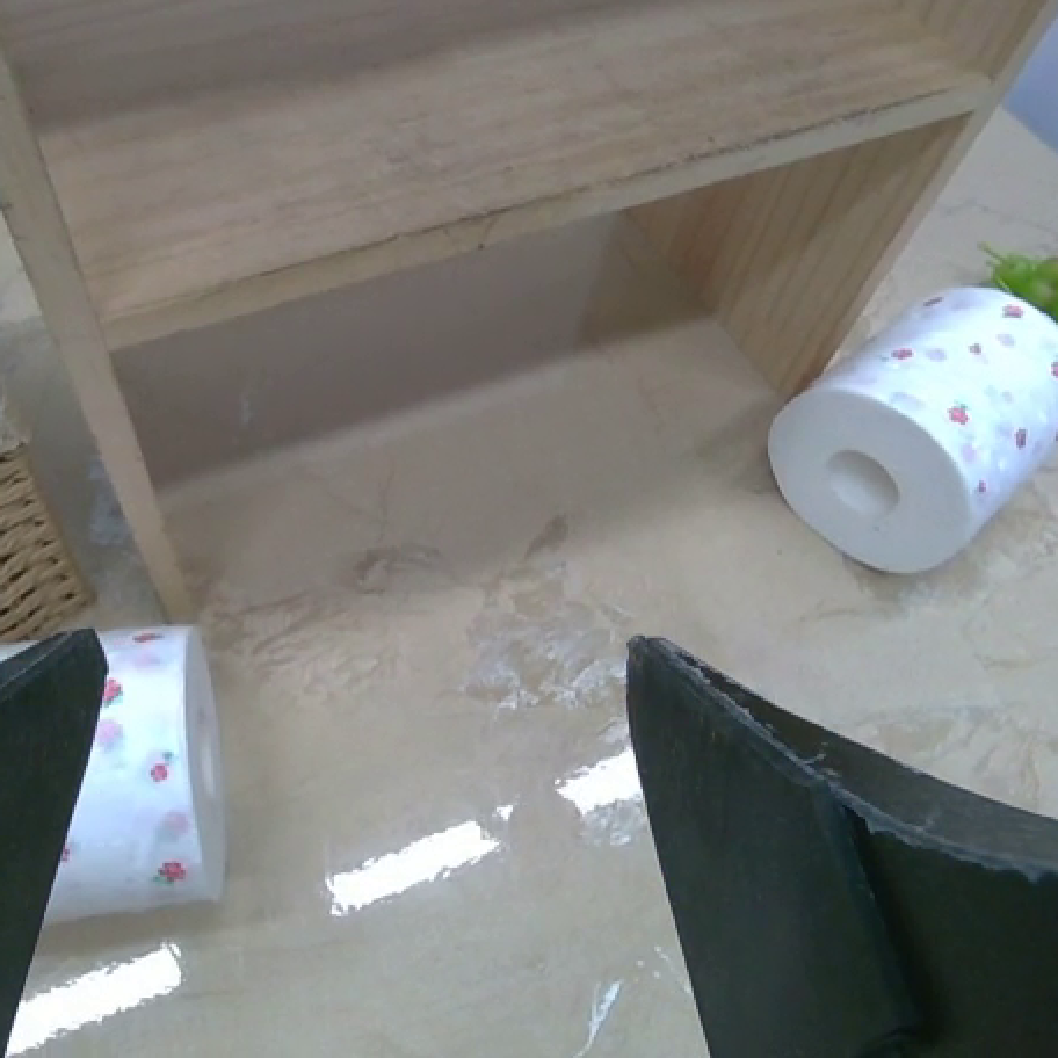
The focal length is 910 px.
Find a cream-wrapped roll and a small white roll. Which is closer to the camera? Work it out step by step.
Cream-wrapped roll: pixel (147, 838), depth ~ 31.5 cm
Small white roll: pixel (903, 448), depth ~ 42.7 cm
Comparison: 31.5 < 42.7
Closer to the camera: cream-wrapped roll
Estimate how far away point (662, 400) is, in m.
0.549
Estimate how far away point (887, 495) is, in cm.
45.3
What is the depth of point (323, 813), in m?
0.410
